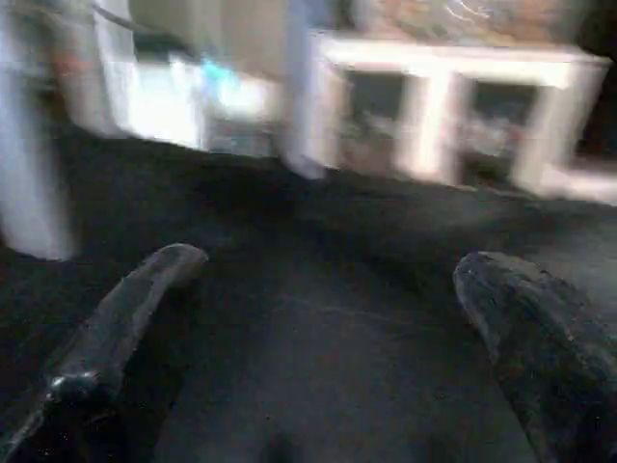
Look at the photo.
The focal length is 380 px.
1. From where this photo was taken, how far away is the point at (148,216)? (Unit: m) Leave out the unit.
0.458
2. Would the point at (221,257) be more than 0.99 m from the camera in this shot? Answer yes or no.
No.
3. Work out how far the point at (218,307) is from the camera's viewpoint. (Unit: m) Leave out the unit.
0.331
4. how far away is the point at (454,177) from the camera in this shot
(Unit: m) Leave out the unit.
1.140
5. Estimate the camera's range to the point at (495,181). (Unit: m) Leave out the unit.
1.109
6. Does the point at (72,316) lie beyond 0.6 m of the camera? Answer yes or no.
No.
